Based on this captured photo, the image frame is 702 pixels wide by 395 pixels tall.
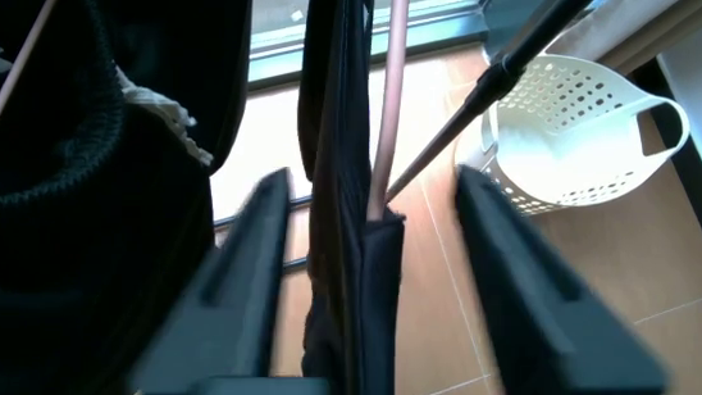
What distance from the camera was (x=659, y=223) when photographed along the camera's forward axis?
4.134ft

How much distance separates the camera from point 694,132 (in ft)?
4.034

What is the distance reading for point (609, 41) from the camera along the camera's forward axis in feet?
3.481

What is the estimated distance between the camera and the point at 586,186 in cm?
110.0

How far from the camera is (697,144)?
48.44 inches

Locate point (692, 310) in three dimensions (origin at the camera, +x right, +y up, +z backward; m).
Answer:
(0.993, -0.330, -1.208)

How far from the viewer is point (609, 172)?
1033 mm

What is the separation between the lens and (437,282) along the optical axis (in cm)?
115.8

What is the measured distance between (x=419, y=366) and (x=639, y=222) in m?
0.799

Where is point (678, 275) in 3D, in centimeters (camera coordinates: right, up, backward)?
(96.8, -23.0, -122.8)

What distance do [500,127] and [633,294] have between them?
2.024 feet

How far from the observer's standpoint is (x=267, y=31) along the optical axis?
1.199m

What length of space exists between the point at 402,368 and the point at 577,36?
1.022 metres

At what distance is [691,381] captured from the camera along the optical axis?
45.70 inches

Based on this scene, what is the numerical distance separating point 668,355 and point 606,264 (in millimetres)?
297

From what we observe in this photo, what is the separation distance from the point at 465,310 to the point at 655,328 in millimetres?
558

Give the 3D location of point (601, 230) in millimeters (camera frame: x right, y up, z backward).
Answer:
(744, -97, -1237)

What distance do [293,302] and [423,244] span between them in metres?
0.393
